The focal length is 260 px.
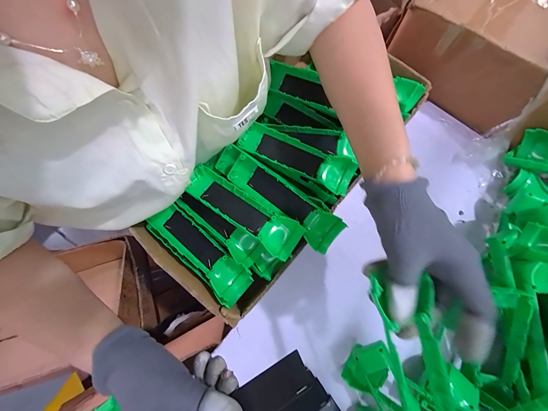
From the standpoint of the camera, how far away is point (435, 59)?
1.256ft

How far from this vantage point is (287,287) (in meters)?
0.367

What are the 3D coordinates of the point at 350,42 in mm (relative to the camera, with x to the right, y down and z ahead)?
(76, -162, 254)

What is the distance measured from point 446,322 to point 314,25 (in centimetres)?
29.5

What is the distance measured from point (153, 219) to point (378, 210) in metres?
0.290

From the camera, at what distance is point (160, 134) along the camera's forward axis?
231 mm

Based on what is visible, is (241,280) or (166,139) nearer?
(166,139)

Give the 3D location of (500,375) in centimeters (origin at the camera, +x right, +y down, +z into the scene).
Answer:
(27.3, 20.5, 30.8)

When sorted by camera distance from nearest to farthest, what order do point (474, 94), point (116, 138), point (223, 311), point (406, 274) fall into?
point (406, 274)
point (116, 138)
point (223, 311)
point (474, 94)

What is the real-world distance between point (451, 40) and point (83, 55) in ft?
1.403

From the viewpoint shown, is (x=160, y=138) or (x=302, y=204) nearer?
(x=160, y=138)

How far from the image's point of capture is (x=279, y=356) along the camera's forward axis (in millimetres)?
349

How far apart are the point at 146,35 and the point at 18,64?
6.9 centimetres

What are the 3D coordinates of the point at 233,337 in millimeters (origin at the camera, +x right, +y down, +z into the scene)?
(-56, 182, 352)

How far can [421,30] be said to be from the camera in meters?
0.361

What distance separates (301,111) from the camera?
1.297 feet

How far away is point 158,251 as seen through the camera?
14.00 inches

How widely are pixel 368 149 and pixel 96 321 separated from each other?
0.990ft

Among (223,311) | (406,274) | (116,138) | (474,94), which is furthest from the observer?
(474,94)

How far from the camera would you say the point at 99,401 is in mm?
416

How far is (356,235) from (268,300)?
0.552 feet

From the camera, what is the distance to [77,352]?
0.737 ft

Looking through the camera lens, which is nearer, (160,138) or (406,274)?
(406,274)
